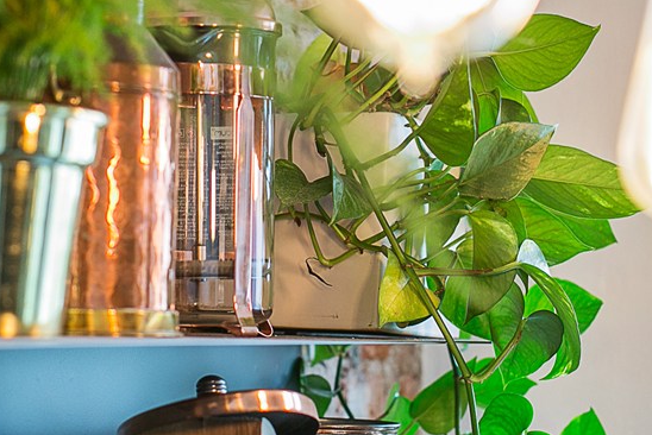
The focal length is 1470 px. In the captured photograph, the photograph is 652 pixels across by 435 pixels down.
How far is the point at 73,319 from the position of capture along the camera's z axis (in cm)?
90

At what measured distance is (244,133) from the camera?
46.8 inches

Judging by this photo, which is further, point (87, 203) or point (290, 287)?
point (290, 287)

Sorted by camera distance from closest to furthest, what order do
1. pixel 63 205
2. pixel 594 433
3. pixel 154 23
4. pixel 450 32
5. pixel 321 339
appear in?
pixel 450 32
pixel 63 205
pixel 154 23
pixel 321 339
pixel 594 433

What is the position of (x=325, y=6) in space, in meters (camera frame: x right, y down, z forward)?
(0.00, -0.10, 0.67)

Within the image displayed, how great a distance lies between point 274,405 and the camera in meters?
1.09

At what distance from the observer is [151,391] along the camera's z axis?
1.32 m

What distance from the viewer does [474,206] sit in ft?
4.62

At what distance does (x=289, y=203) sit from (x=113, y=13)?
0.56m

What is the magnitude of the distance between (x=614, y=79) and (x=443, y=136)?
66 centimetres

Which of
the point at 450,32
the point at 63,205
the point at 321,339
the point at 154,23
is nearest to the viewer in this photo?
the point at 450,32

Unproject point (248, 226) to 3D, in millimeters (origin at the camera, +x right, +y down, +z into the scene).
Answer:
(-63, 7, 1190)

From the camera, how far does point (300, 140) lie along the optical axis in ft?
4.89

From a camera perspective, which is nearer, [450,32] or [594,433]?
[450,32]

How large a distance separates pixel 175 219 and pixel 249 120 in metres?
0.10

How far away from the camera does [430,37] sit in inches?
24.9

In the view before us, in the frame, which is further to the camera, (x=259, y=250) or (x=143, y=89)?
(x=259, y=250)

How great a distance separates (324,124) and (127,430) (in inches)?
16.7

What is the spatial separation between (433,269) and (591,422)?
389mm

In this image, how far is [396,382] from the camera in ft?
6.62

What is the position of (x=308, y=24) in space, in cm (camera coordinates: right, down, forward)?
(-2, -21, 156)

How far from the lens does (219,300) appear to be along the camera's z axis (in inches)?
46.4

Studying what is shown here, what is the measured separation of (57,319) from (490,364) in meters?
0.77
